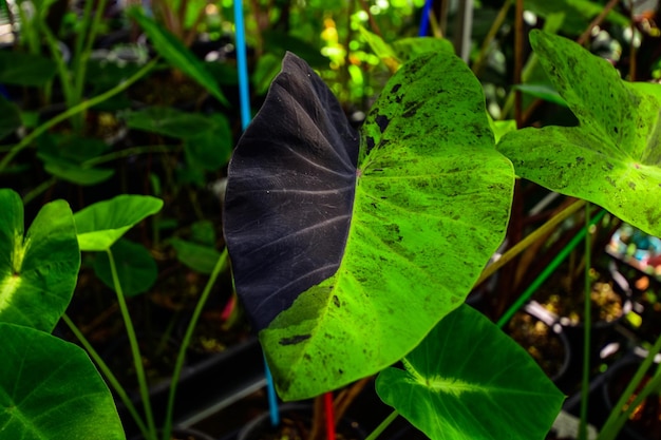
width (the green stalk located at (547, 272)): 0.01 meters
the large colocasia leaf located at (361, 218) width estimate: 0.24 meters
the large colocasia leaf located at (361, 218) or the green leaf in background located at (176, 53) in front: the large colocasia leaf
